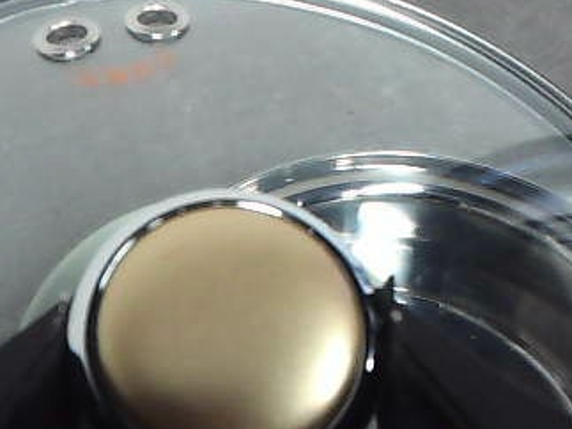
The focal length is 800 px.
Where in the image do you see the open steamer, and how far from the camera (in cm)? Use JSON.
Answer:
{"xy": [498, 261], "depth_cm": 17.2}

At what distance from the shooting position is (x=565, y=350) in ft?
0.55

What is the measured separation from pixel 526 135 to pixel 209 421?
117 millimetres

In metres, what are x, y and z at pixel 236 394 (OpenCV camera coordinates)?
(-0.006, 0.023, 0.105)

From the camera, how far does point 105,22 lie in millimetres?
197

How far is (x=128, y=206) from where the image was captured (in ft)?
0.56

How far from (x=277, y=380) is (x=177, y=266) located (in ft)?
0.07

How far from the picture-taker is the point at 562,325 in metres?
0.17

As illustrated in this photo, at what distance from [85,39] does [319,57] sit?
0.06 metres

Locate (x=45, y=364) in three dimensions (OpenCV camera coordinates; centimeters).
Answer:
(-3.1, 1.9, 10.3)

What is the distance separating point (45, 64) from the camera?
0.620 feet

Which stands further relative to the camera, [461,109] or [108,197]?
[461,109]

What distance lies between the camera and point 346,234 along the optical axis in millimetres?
172

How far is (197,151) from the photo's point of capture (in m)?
0.18

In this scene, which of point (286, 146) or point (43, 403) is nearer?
point (43, 403)

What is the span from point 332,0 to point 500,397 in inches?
5.29

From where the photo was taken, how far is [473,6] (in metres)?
0.69

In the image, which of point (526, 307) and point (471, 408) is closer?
point (471, 408)
